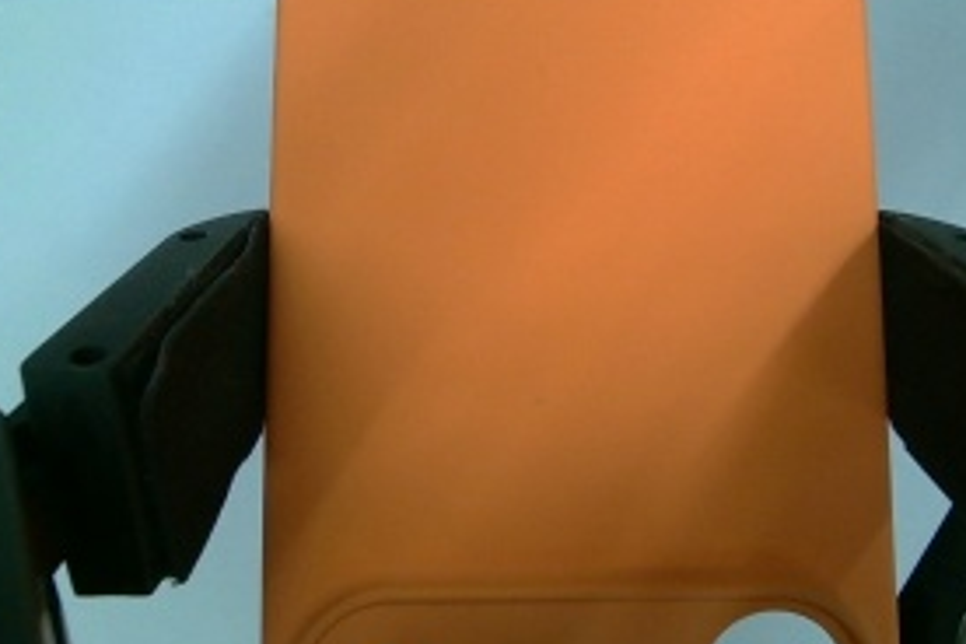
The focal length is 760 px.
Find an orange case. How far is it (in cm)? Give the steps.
Pixel: (579, 425)
Edges: (278, 255), (873, 255)
Size in the image = 873 − 278 = 595 px
True size ≈ 6.7 cm
Depth = focal length × true size ÷ size in the image = 760 × 6.7 ÷ 595 = 8.6 cm
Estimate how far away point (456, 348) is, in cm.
8.3
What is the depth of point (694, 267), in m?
0.084
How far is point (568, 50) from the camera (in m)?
0.086
